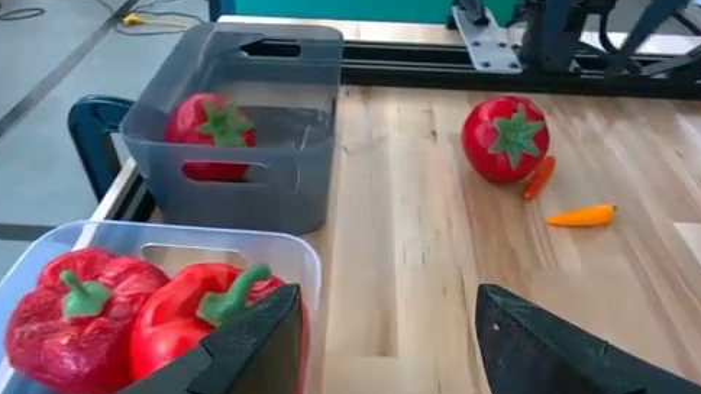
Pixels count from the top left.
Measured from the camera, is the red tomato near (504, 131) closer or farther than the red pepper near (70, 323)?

farther

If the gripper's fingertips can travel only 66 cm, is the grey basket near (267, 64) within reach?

Yes

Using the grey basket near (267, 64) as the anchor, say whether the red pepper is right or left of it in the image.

left

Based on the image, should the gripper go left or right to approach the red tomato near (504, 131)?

right

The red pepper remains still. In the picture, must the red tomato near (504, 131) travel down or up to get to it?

down

